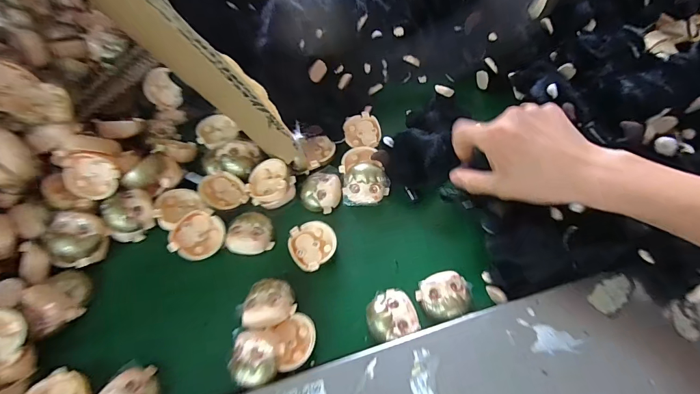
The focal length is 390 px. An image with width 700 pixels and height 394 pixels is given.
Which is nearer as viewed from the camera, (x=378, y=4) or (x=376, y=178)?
(x=376, y=178)

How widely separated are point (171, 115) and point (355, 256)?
1.000ft

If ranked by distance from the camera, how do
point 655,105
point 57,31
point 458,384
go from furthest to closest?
point 57,31 → point 655,105 → point 458,384

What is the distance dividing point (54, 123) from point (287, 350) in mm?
308

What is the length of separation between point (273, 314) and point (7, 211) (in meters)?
0.29

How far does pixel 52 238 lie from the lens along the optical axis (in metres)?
0.40

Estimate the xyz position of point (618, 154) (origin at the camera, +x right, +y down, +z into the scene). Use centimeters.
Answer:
(22.0, -3.5, 30.2)

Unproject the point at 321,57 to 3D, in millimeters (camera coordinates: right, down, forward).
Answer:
(-33, -172, 479)

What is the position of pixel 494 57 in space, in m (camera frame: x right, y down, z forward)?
(0.194, -0.186, 0.501)

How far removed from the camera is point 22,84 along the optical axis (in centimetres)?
40.7

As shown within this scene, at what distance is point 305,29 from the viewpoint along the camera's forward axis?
1.532 ft

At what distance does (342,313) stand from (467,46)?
399mm

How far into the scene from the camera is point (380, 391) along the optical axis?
1.040ft

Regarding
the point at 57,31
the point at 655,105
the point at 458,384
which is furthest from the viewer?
the point at 57,31

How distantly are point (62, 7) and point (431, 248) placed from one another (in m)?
0.53

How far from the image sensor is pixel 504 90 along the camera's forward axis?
508 mm

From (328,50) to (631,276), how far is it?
41.4cm

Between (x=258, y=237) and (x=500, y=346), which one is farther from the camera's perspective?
(x=258, y=237)

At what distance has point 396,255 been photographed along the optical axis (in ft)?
1.35

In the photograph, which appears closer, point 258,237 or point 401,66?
point 258,237

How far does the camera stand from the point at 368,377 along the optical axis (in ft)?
1.06

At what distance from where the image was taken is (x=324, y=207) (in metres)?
0.44

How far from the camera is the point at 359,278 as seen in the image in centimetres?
40.5
